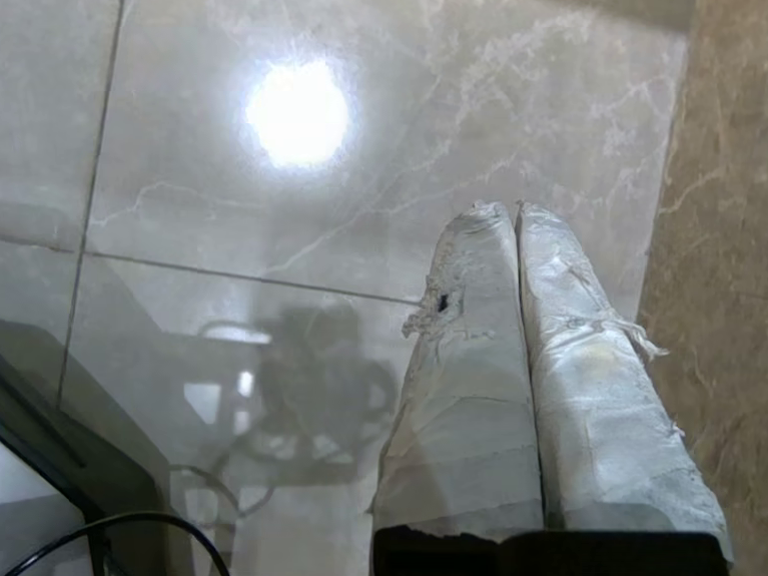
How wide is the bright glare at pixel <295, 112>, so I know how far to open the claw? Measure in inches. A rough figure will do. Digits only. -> 4
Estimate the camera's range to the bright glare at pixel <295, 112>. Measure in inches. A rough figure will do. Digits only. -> 24
